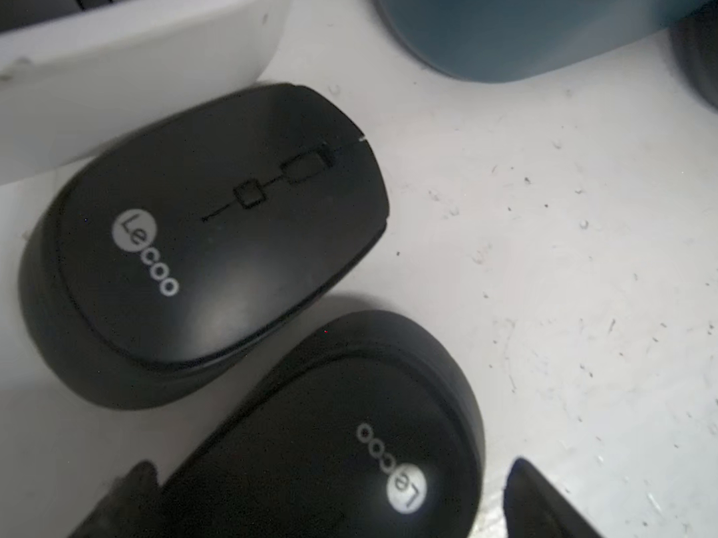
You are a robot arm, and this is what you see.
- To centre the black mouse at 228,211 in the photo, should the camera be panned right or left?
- Left.
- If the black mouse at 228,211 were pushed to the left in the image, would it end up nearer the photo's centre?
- No.
